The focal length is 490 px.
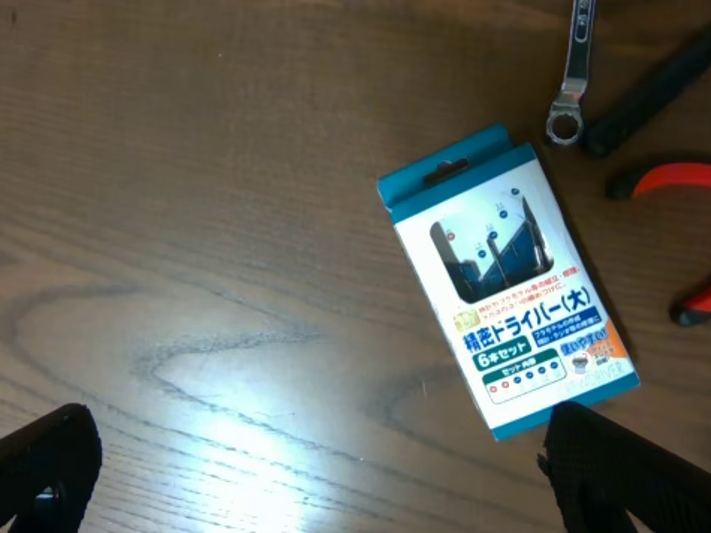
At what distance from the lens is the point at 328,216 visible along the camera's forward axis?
0.27 metres

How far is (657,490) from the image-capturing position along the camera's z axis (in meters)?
0.07

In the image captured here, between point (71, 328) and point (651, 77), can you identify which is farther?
point (71, 328)

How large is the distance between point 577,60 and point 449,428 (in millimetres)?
206

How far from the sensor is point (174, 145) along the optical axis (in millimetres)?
274

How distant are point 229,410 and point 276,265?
9.0cm

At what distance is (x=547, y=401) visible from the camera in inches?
9.84

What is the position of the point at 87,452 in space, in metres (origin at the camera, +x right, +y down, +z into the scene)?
(-0.050, 0.035, 0.087)

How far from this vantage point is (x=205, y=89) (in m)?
0.27

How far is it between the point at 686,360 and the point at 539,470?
0.315 feet

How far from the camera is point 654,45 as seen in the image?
262 mm

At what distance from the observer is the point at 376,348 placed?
0.903ft

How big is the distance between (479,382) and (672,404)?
0.11 m

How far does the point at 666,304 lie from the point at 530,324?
8.0 cm

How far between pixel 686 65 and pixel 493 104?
91mm

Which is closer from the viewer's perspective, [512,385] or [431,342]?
[512,385]

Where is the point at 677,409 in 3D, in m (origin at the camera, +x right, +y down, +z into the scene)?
(0.169, 0.075, 0.270)

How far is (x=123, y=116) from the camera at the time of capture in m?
0.27

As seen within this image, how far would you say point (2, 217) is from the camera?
0.28 metres

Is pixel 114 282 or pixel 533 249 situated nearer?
pixel 533 249

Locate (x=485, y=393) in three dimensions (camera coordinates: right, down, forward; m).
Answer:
(0.065, 0.064, 0.251)
